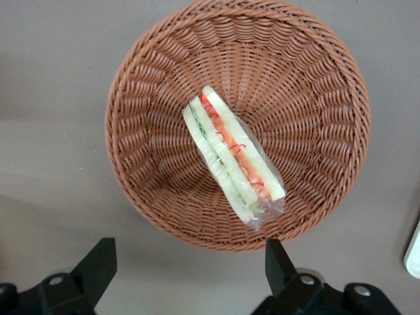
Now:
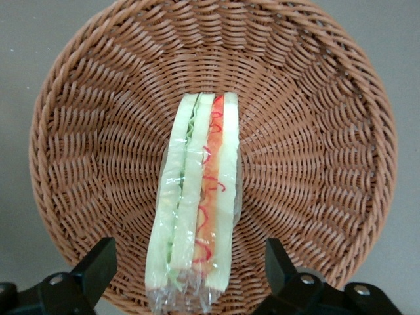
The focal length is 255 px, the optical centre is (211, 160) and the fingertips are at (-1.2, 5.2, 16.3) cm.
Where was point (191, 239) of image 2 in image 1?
[247, 185]
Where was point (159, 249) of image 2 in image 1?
[236, 201]
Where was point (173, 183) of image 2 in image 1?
[217, 165]
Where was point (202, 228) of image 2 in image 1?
[249, 175]
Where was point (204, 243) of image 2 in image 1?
[254, 181]
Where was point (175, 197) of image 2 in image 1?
[223, 171]
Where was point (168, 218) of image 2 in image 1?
[229, 184]
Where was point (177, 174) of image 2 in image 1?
[215, 159]
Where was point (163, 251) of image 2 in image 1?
[239, 201]
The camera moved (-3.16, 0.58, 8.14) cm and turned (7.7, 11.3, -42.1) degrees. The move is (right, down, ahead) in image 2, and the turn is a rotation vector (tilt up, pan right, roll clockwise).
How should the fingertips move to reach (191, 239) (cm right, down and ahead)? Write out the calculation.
In image 1: (247, 185)
Lens distortion: small
Corrected for the turn = (247, 185) rotated by (-7.7, -11.3, 42.1) degrees = (162, 218)
Shift in x = 162 - 191 = -29 px
Pixels from centre = 162 - 211 = -49 px
Depth = (focal length × move right - pixels from centre × move ahead) / shift = (255 × (-3.16) - (-49) × 8.14) / (-29) = (-805.8 - (-398.86)) / (-29) = -406.94 / (-29) = 14.0 cm
Right of the camera = (x - centre x) × depth / focal length = (191 - 211) × 14.0 / 255 = -1.1 cm
Down from the camera = (y - centre y) × depth / focal length = (239 - 160) × 14.0 / 255 = 4.3 cm
From the fingertips = (right, down, depth) - fingertips = (-1.1, 4.3, 14.0) - (-1.2, 5.2, 16.3) = (0.1, -0.9, -2.3) cm
Between the fingers? maybe
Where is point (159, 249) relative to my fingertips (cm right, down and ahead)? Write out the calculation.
In image 1: (236, 201)
Lens distortion: small
Corrected for the turn = (236, 201) rotated by (-7.7, -11.3, 42.1) degrees = (142, 223)
Shift in y = 223 - 249 = -26 px
Pixels from centre = 223 - 160 = 63 px
Depth = (focal length × move down - pixels from centre × move ahead) / shift = (255 × 0.58 - 63 × 8.14) / (-26) = (147.9 - 512.82) / (-26) = -364.92 / (-26) = 14.0 cm
Right of the camera = (x - centre x) × depth / focal length = (159 - 211) × 14.0 / 255 = -2.9 cm
Down from the camera = (y - centre y) × depth / focal length = (249 - 160) × 14.0 / 255 = 4.9 cm
From the fingertips = (right, down, depth) - fingertips = (-2.9, 4.9, 14.0) - (-1.2, 5.2, 16.3) = (-1.7, -0.3, -2.3) cm
Between the fingers? yes
